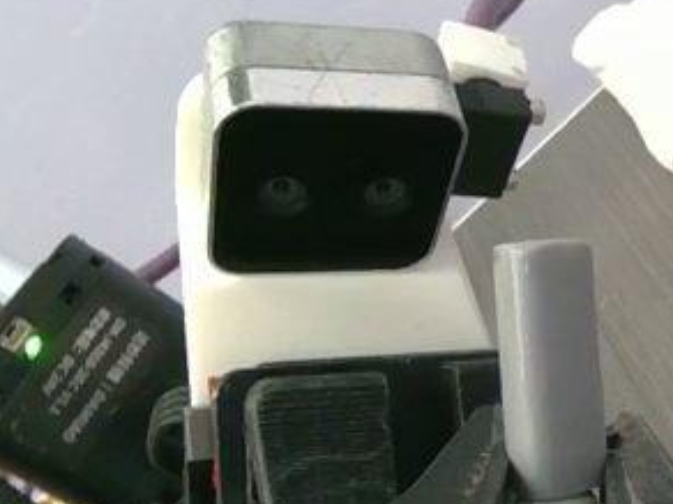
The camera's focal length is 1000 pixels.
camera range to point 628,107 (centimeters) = 66.3
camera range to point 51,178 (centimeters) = 84.7
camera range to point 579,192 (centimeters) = 67.6
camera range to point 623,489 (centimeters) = 10.2
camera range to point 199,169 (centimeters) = 18.1
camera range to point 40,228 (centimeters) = 86.1
